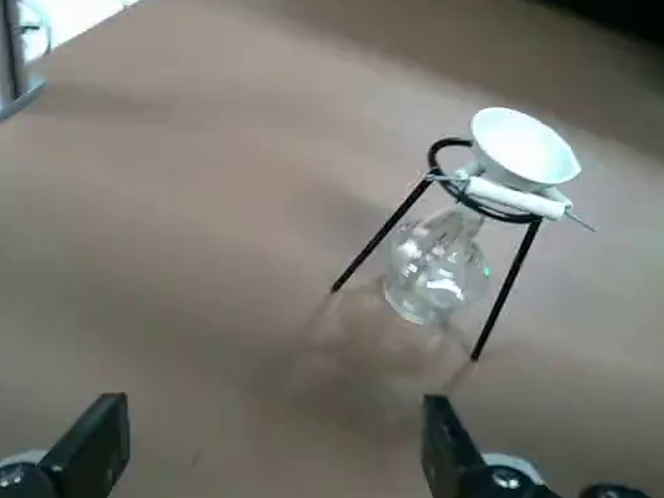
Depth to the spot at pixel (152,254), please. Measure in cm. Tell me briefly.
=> About 35 centimetres from the camera.
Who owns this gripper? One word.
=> Unknown
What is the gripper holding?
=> Nothing, it's empty
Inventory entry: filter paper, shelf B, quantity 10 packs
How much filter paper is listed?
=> The inventory lists 10 packs of filter paper.
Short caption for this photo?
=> White bowl on a black tripod with a glass flask
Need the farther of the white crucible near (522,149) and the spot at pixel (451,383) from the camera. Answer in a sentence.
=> I think the spot at pixel (451,383).
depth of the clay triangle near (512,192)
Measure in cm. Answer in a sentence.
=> It's 28 centimetres away.
